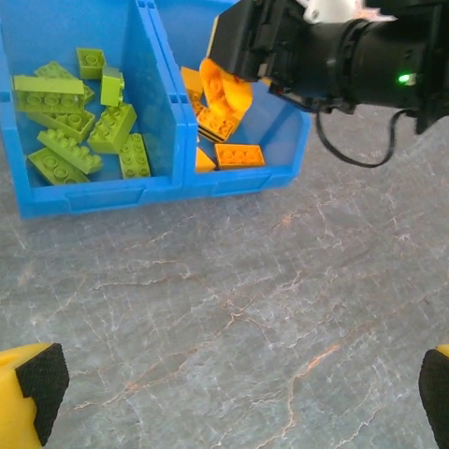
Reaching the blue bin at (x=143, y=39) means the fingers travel 11.0 cm left, 8.1 cm up and 37.1 cm forward.
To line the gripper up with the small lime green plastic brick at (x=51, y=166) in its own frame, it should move 20.2 cm left and 3.8 cm down.
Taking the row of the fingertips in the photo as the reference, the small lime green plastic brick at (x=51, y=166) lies above it.
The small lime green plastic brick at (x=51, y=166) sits 36.2 cm from the gripper's fingertips.
